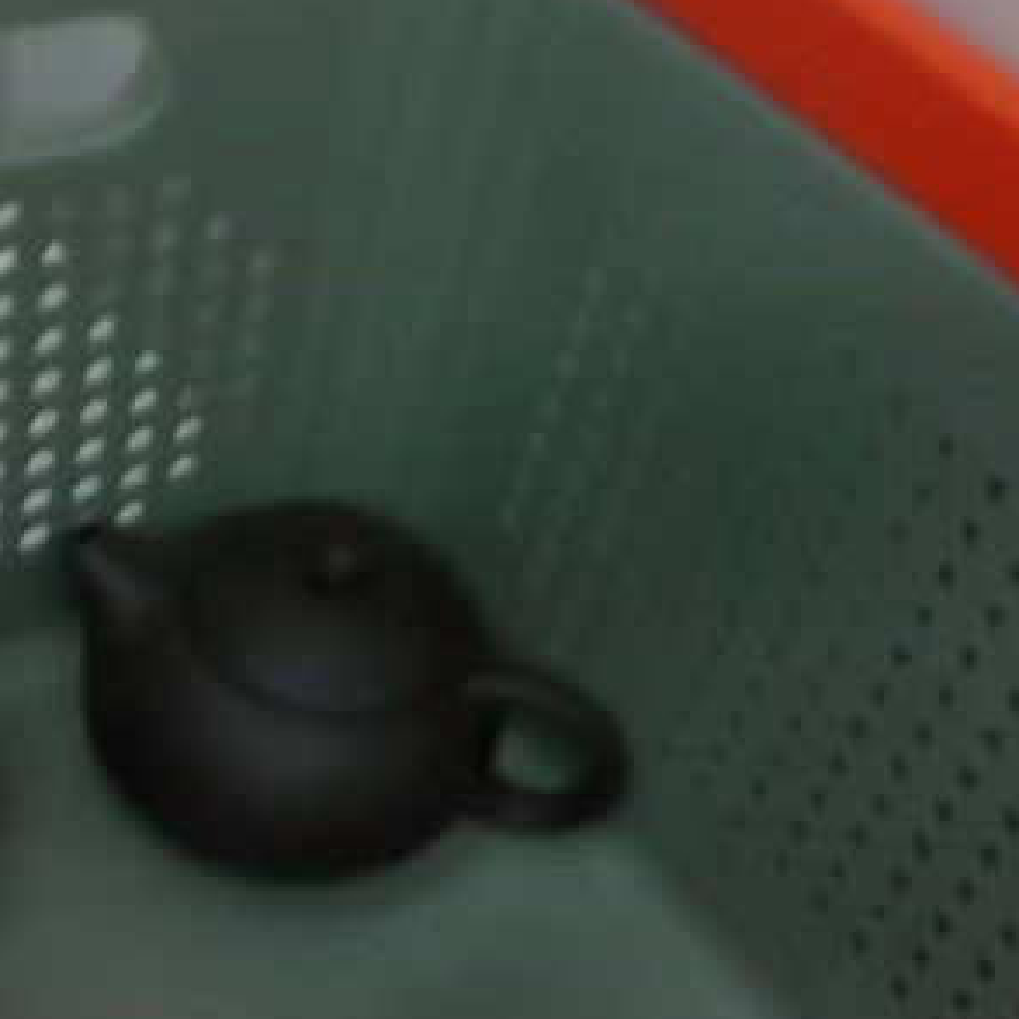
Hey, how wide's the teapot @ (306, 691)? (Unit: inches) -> Maybe 3.3 inches.
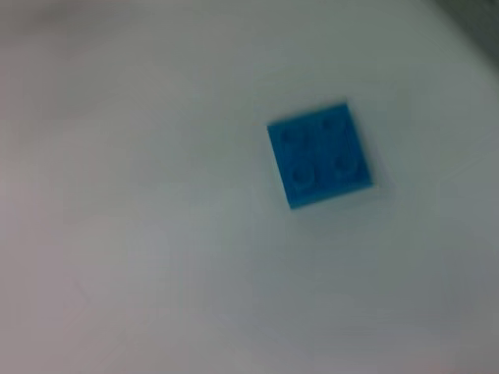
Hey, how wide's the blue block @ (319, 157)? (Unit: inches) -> Maybe 1.2 inches.
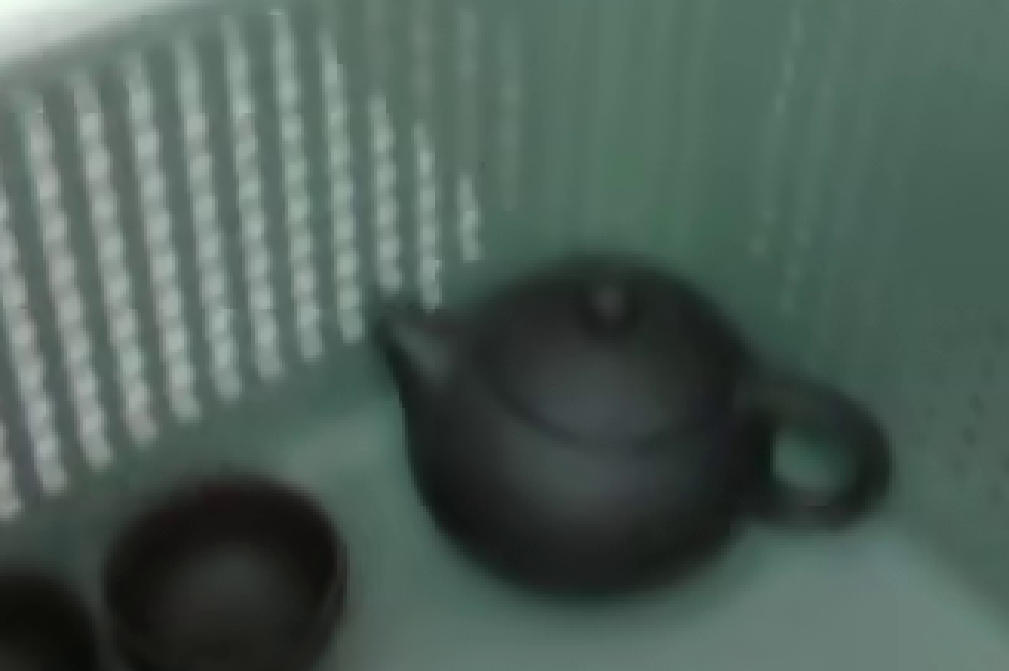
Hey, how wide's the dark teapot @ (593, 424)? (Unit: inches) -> Maybe 3.2 inches.
